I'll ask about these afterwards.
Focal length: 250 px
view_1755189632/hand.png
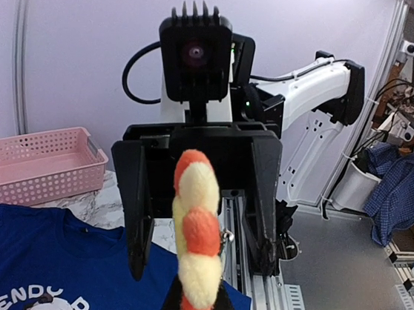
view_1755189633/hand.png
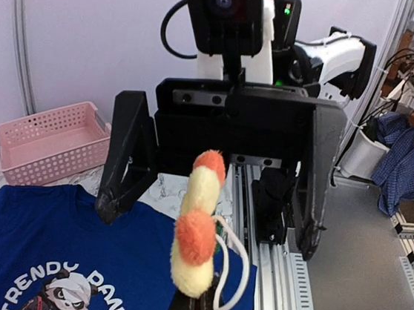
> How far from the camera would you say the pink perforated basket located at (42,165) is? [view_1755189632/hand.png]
The camera is 59.5 centimeters from the pink perforated basket located at (42,165).
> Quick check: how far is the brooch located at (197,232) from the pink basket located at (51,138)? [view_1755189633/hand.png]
About 71.6 centimeters, straight-line.
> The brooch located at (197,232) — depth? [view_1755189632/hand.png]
Around 6.2 centimeters.
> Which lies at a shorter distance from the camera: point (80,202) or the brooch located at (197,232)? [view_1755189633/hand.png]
the brooch located at (197,232)
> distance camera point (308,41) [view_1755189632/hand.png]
About 55.9 centimeters from the camera.
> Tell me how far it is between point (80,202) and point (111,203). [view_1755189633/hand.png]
Approximately 43.7 centimeters.
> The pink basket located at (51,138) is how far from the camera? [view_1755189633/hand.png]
About 63.1 centimeters from the camera.
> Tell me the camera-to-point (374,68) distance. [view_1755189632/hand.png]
57.4 centimeters from the camera.
